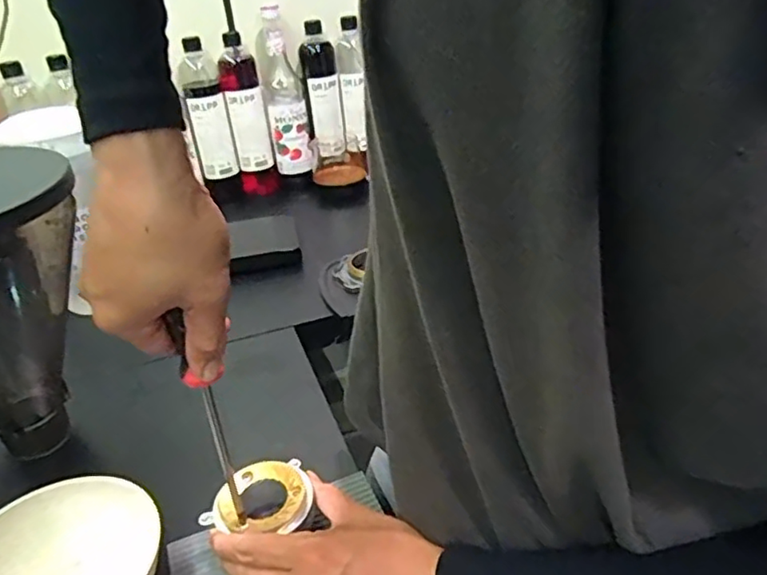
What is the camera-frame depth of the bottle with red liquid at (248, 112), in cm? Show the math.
Opposite edges: (228, 31), (264, 195)
True size parallel to the image plane ≈ 29.9 cm
Apparent size = √((264 − 228)² + (195 − 31)²) = 168 px
Focal length ≈ 600 px
Depth = focal length × true size ÷ apparent size = 600 × 29.9 ÷ 168 = 106.8 cm
